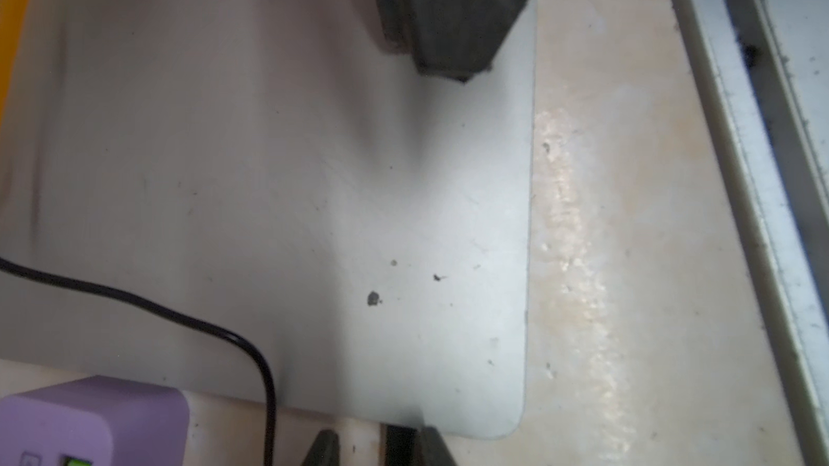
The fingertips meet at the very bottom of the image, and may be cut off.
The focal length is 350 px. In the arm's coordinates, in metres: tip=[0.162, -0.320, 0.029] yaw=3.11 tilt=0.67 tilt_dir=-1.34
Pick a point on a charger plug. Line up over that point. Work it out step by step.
Charger plug: pixel (401, 451)
Where the gripper would land: (380, 431)
Gap right in the image ≈ 0.006 m
Gap up in the image ≈ -0.006 m
Image right, in the arm's axes = (cos(yaw), sin(yaw)) = (cos(3.11), sin(3.11)) = (-1.000, 0.032)
Image up, in the arm's axes = (-sin(yaw), cos(yaw)) = (-0.032, -1.000)
Move = gap right × image right + gap up × image up = 0.006 × (-1.000, 0.032) + (-0.006) × (-0.032, -1.000) = (-0.006, 0.006) m
New position = tip + move = (0.162, -0.320) + (-0.006, 0.006) = (0.156, -0.314) m
Distance to move = √((-0.006)² + 0.006²) = 0.008 m
Already lined up (within 0.02 m)? 0.008 < 0.02, so yes
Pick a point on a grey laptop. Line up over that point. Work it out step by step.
Grey laptop: pixel (247, 182)
Where the gripper would land: (380, 431)
Gap right in the image ≈ -0.044 m
Gap up in the image ≈ 0.075 m
Image right, in the arm's axes = (cos(yaw), sin(yaw)) = (cos(3.11), sin(3.11)) = (-1.000, 0.032)
Image up, in the arm's axes = (-sin(yaw), cos(yaw)) = (-0.032, -1.000)
Move = gap right × image right + gap up × image up = -0.044 × (-1.000, 0.032) + 0.075 × (-0.032, -1.000) = (0.042, -0.076) m
New position = tip + move = (0.162, -0.320) + (0.042, -0.076) = (0.204, -0.396) m
Distance to move = √(0.042² + (-0.076)²) = 0.087 m
Already lined up (within 0.02 m)? 0.087 ≥ 0.02, so no
